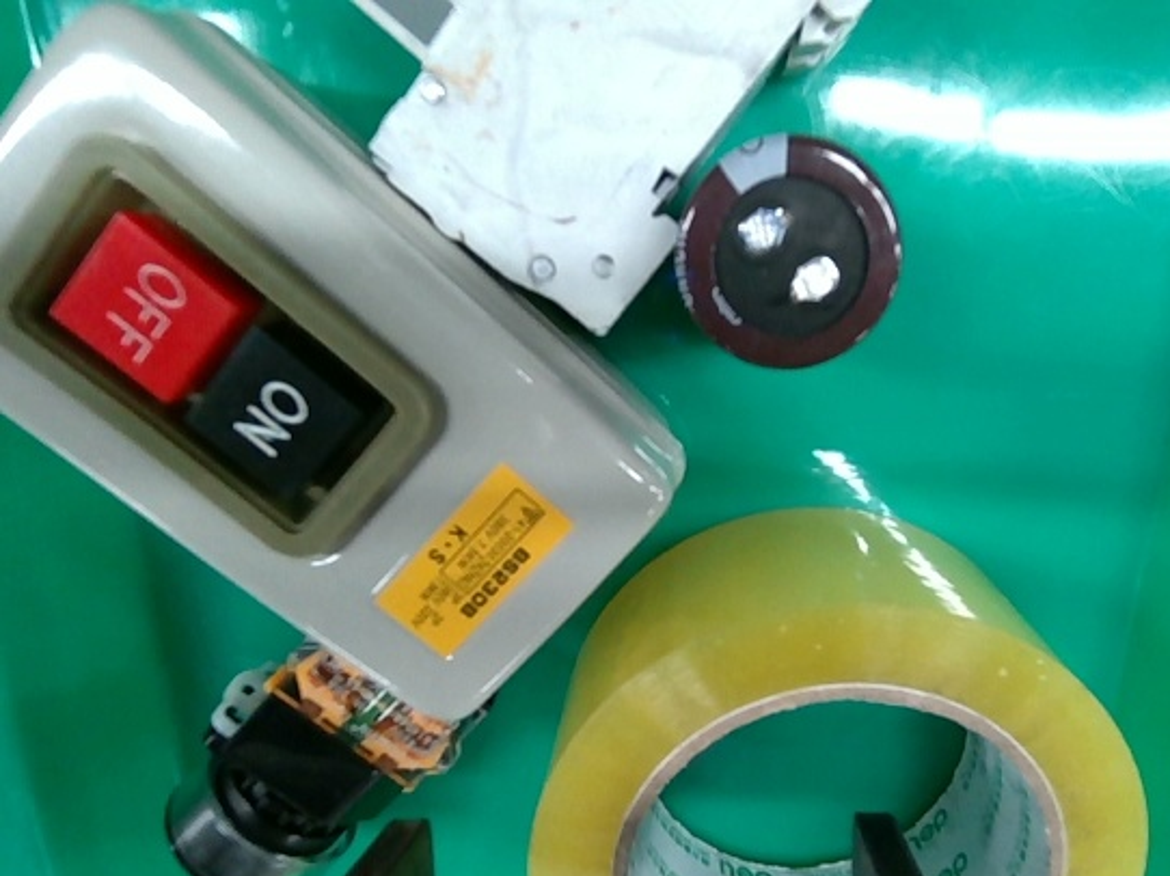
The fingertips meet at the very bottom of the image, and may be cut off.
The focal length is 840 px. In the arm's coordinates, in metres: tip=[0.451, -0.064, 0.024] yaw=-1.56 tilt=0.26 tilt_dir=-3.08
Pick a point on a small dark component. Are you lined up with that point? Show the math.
Small dark component: pixel (294, 777)
Going straight down, the gripper lands at: (645, 843)
Error right in the picture ≈ -0.067 m
Error up in the picture ≈ 0.017 m
Picture right, in the arm's axes = (cos(yaw), sin(yaw)) = (cos(-1.56), sin(-1.56)) = (0.011, -1.000)
Picture up, in the arm's axes = (-sin(yaw), cos(yaw)) = (1.000, 0.011)
Move = error right × picture right + error up × picture up = -0.067 × (0.011, -1.000) + 0.017 × (1.000, 0.011) = (0.016, 0.067) m
New position = tip + move = (0.451, -0.064) + (0.016, 0.067) = (0.467, 0.003) m
Distance to move = √(0.016² + 0.067²) = 0.069 m
Lined up (within 0.02 m)? 0.069 ≥ 0.02, so no
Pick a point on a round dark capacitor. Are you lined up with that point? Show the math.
Round dark capacitor: pixel (791, 253)
Going straight down, the gripper lands at: (645, 843)
Error right in the picture ≈ 0.025 m
Error up in the picture ≈ 0.110 m
Picture right, in the arm's axes = (cos(yaw), sin(yaw)) = (cos(-1.56), sin(-1.56)) = (0.011, -1.000)
Picture up, in the arm's axes = (-sin(yaw), cos(yaw)) = (1.000, 0.011)
Move = error right × picture right + error up × picture up = 0.025 × (0.011, -1.000) + 0.110 × (1.000, 0.011) = (0.110, -0.024) m
New position = tip + move = (0.451, -0.064) + (0.110, -0.024) = (0.561, -0.088) m
Distance to move = √(0.110² + (-0.024)²) = 0.113 m
Lined up (within 0.02 m)? 0.113 ≥ 0.02, so no
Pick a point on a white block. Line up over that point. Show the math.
White block: pixel (594, 121)
Going straight down, the gripper lands at: (645, 843)
Error right in the picture ≈ -0.002 m
Error up in the picture ≈ 0.128 m
Picture right, in the arm's axes = (cos(yaw), sin(yaw)) = (cos(-1.56), sin(-1.56)) = (0.011, -1.000)
Picture up, in the arm's axes = (-sin(yaw), cos(yaw)) = (1.000, 0.011)
Move = error right × picture right + error up × picture up = -0.002 × (0.011, -1.000) + 0.128 × (1.000, 0.011) = (0.128, 0.003) m
New position = tip + move = (0.451, -0.064) + (0.128, 0.003) = (0.579, -0.061) m
Distance to move = √(0.128² + 0.003²) = 0.128 m
Lined up before the move (within 0.02 m)? 0.128 ≥ 0.02, so no
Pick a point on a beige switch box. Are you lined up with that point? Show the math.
Beige switch box: pixel (303, 408)
Going straight down, the gripper lands at: (645, 843)
Error right in the picture ≈ -0.041 m
Error up in the picture ≈ 0.091 m
Picture right, in the arm's axes = (cos(yaw), sin(yaw)) = (cos(-1.56), sin(-1.56)) = (0.011, -1.000)
Picture up, in the arm's axes = (-sin(yaw), cos(yaw)) = (1.000, 0.011)
Move = error right × picture right + error up × picture up = -0.041 × (0.011, -1.000) + 0.091 × (1.000, 0.011) = (0.091, 0.042) m
New position = tip + move = (0.451, -0.064) + (0.091, 0.042) = (0.542, -0.022) m
Distance to move = √(0.091² + 0.042²) = 0.100 m
Lined up (within 0.02 m)? 0.100 ≥ 0.02, so no
